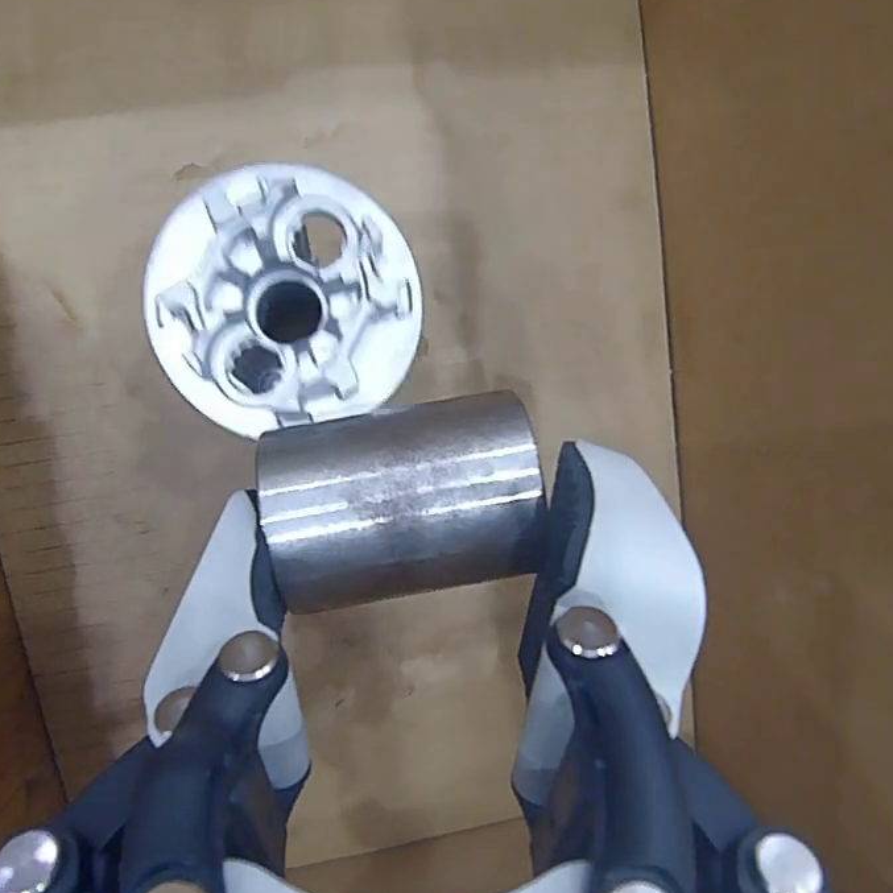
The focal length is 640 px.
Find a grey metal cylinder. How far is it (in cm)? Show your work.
Position in the image: (422, 497)
Edge pixels: (261, 527), (542, 477)
Span in the image = √((542 − 261)² + (527 − 477)²) = 285 px
Actual span ≈ 4.9 cm
Depth = focal length × actual span ÷ span in the image = 640 × 4.9 ÷ 285 = 11.0 cm
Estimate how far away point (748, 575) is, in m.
0.184
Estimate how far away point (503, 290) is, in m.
0.191
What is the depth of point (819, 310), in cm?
14.1
